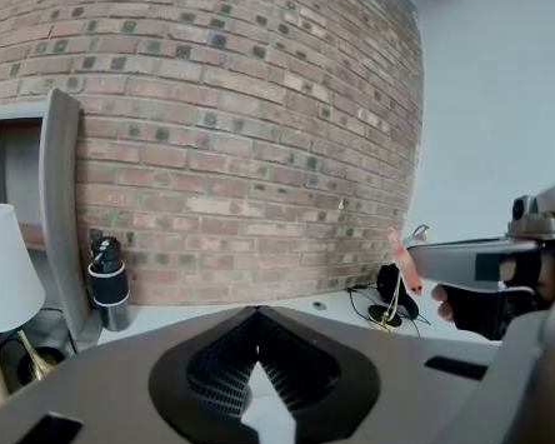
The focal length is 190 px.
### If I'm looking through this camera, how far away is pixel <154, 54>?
31.1 cm.

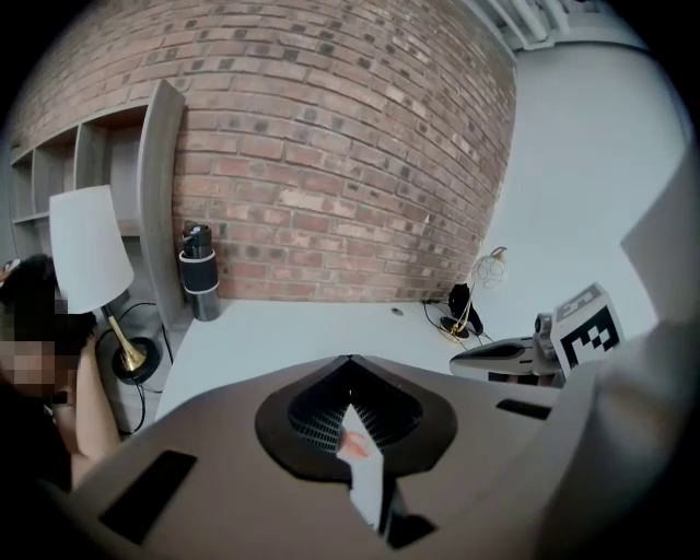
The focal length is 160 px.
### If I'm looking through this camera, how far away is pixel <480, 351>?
16.3 cm.

